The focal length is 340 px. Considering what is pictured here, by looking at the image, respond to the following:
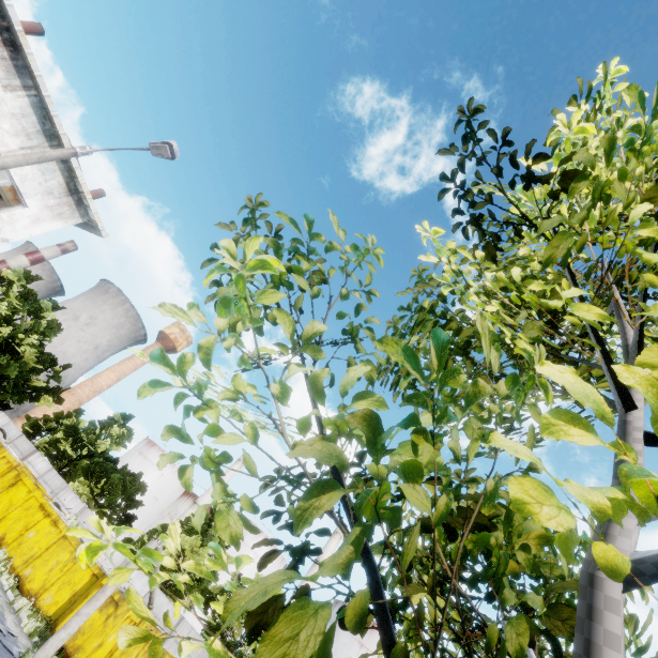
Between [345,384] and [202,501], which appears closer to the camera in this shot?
[345,384]

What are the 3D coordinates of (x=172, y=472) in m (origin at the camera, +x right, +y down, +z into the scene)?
(-29.06, 26.67, 63.08)

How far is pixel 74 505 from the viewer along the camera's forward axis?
83.9 feet

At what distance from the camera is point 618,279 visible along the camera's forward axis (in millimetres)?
4027

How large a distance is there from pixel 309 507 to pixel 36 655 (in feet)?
59.0

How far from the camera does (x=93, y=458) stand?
1269 inches

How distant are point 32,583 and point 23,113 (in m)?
19.8

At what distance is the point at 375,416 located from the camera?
1.19m

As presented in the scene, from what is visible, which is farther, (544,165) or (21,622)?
(21,622)

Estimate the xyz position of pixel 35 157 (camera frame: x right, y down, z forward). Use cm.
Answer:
(-773, -450, 900)

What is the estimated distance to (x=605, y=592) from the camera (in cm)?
161

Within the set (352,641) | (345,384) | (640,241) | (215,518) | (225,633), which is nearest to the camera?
(345,384)

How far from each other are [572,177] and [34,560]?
2454cm

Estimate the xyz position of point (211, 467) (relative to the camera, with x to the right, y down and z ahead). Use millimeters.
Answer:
(-636, 746, 1835)

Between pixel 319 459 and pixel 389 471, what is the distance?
30cm

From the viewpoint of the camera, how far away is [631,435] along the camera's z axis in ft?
7.55

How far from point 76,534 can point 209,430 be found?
0.67 meters

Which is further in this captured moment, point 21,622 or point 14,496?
point 14,496

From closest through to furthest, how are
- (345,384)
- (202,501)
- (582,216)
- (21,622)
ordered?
(345,384) < (582,216) < (21,622) < (202,501)

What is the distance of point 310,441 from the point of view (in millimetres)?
1053

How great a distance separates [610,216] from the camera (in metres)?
2.40

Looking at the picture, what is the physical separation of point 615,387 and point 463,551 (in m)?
1.71

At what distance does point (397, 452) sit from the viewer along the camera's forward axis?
1516mm
